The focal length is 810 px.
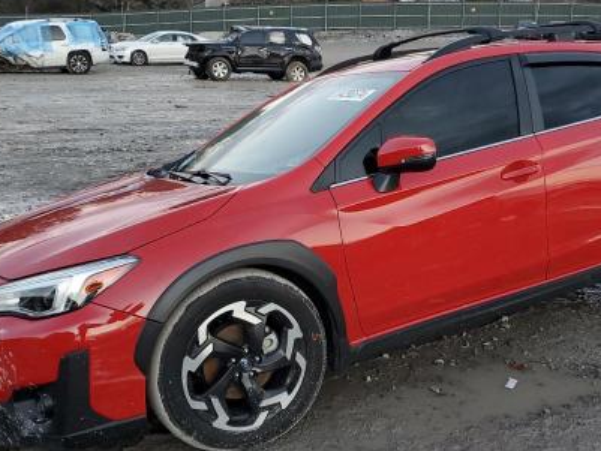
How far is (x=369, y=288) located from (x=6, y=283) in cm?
145

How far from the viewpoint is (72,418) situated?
300cm

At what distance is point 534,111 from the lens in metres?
4.03

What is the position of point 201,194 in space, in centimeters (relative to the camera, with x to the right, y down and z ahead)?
(-42, -13, 351)

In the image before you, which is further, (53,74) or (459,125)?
(53,74)

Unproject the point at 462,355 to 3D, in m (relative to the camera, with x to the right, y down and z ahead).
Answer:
(0.87, 0.70, 4.27)

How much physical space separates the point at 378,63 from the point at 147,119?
1161 cm

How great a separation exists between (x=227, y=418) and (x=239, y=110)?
1412cm

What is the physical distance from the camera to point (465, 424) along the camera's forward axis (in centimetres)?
350

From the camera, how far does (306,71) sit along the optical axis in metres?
26.1

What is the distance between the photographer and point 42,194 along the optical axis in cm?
870

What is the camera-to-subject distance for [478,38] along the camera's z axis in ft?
13.7

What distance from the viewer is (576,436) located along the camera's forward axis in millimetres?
3346

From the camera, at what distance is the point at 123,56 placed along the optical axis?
34.2 metres

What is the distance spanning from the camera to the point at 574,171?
158 inches

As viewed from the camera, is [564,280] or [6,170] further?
[6,170]

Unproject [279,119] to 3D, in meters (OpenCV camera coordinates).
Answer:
(-0.11, -0.55, 4.22)

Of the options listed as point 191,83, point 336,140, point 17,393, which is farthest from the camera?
point 191,83

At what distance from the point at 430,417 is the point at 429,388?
1.00 ft

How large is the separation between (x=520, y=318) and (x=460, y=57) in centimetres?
171

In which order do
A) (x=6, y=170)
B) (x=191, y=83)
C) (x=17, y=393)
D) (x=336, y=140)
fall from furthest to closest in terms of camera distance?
(x=191, y=83) > (x=6, y=170) > (x=336, y=140) > (x=17, y=393)

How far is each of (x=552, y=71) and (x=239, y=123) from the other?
174 centimetres

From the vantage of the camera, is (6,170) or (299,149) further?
(6,170)
